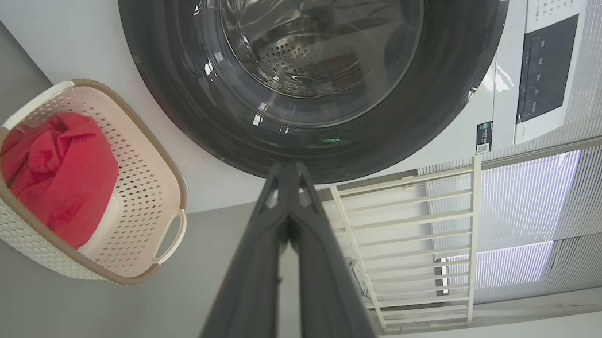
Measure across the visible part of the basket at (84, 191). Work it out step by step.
True size ~ 25.7 cm
Opposite edges: (21, 251), (149, 131)
Size in pixels = sqrt((149 - 21)**2 + (251 - 131)**2) = 175 px
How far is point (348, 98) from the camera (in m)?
0.479
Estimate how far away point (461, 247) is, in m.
1.816
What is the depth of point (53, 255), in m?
0.350
